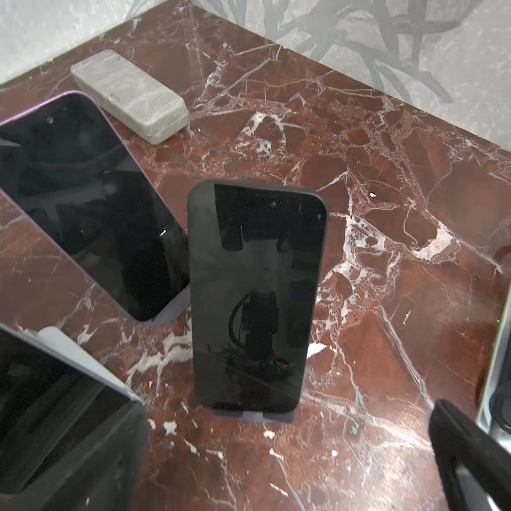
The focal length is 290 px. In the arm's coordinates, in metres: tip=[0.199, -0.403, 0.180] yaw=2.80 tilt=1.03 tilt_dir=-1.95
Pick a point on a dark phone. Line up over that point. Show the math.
Dark phone: pixel (257, 228)
Going straight down, the gripper lands at: (275, 434)
Error right in the image ≈ -0.015 m
Error up in the image ≈ 0.083 m
Image right, in the arm's axes = (cos(yaw), sin(yaw)) = (cos(2.80), sin(2.80)) = (-0.942, 0.335)
Image up, in the arm's axes = (-sin(yaw), cos(yaw)) = (-0.335, -0.942)
Move = error right × image right + error up × image up = -0.015 × (-0.942, 0.335) + 0.083 × (-0.335, -0.942) = (-0.014, -0.083) m
New position = tip + move = (0.199, -0.403) + (-0.014, -0.083) = (0.185, -0.486) m
Length of the move = √((-0.014)² + (-0.083)²) = 0.084 m
Lined up before moving (within 0.02 m)? 0.084 ≥ 0.02, so no
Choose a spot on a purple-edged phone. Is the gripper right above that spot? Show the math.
Purple-edged phone: pixel (56, 158)
Going straight down, the gripper lands at: (275, 434)
Error right in the image ≈ -0.138 m
Error up in the image ≈ 0.129 m
Image right, in the arm's axes = (cos(yaw), sin(yaw)) = (cos(2.80), sin(2.80)) = (-0.942, 0.335)
Image up, in the arm's axes = (-sin(yaw), cos(yaw)) = (-0.335, -0.942)
Move = error right × image right + error up × image up = -0.138 × (-0.942, 0.335) + 0.129 × (-0.335, -0.942) = (0.087, -0.168) m
New position = tip + move = (0.199, -0.403) + (0.087, -0.168) = (0.286, -0.571) m
Length of the move = √(0.087² + (-0.168)²) = 0.189 m
Lined up (within 0.02 m)? 0.189 ≥ 0.02, so no
